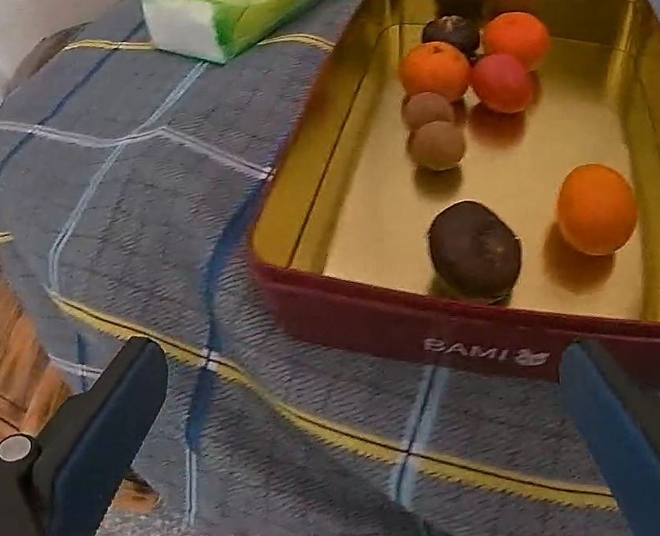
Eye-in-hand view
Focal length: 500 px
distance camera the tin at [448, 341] 16.2 centimetres
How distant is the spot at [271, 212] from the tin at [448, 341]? 7.8 centimetres
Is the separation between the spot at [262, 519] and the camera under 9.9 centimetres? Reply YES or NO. NO
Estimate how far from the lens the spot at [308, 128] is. 20.5 centimetres
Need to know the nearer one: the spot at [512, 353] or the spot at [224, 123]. the spot at [512, 353]
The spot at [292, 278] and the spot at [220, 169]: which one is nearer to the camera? the spot at [292, 278]
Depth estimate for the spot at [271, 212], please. 18.0 centimetres
